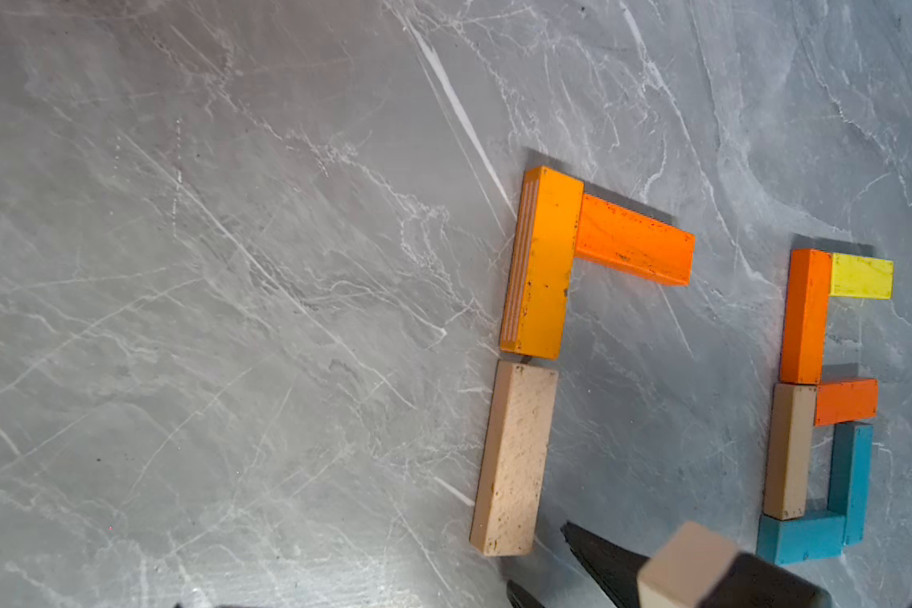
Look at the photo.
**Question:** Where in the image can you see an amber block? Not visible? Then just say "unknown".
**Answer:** column 541, row 263

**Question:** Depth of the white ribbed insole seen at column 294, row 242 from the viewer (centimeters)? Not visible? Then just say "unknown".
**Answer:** unknown

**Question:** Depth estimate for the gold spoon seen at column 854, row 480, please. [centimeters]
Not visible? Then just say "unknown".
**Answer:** unknown

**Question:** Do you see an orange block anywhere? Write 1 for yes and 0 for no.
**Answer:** 1

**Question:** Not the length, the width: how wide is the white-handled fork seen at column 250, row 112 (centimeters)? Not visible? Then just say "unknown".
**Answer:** unknown

